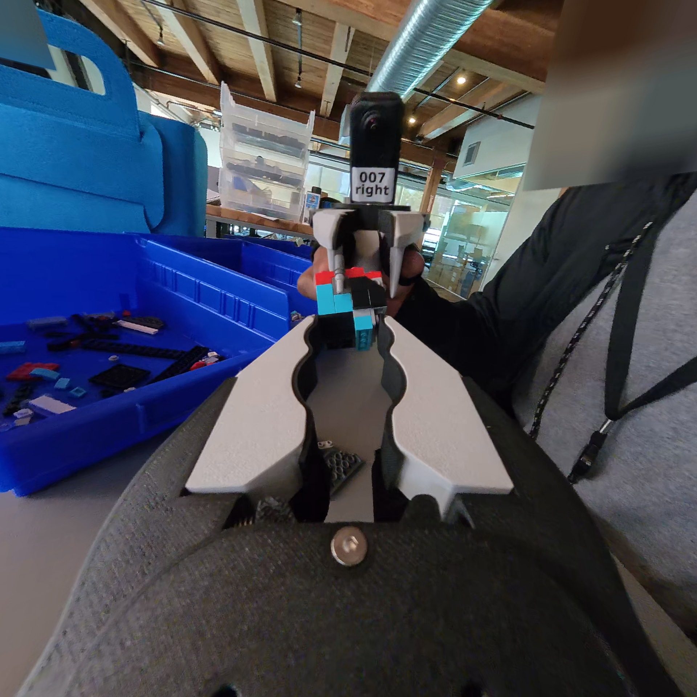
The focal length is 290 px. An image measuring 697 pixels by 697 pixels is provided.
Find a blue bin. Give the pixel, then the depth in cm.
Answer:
[211, 301], 34.3 cm

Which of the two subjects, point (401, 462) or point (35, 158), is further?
point (35, 158)

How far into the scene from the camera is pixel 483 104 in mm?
4373

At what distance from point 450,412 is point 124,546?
0.252ft

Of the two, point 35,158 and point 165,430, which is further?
point 35,158

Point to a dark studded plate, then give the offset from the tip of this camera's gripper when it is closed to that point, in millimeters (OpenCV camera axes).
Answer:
(341, 465), offset (-6, 107, 73)

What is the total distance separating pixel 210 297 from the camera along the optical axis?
34.2cm

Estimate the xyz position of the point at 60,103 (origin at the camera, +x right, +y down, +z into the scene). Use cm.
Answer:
(-37.3, -31.7, 37.9)

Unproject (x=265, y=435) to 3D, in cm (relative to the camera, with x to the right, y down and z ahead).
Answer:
(-2.1, 2.2, 7.4)

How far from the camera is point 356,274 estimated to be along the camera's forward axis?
139 mm

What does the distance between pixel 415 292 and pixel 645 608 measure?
315mm

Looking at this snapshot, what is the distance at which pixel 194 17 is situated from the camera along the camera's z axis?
135.89 inches

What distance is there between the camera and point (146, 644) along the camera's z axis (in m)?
0.04

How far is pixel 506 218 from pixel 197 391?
5.60 metres

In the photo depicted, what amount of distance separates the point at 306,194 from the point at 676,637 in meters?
1.68

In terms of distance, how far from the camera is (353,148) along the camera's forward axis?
257 millimetres

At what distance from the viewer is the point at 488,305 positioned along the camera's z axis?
0.46 metres

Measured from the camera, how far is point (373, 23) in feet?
8.97

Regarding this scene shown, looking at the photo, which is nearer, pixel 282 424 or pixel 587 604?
pixel 587 604
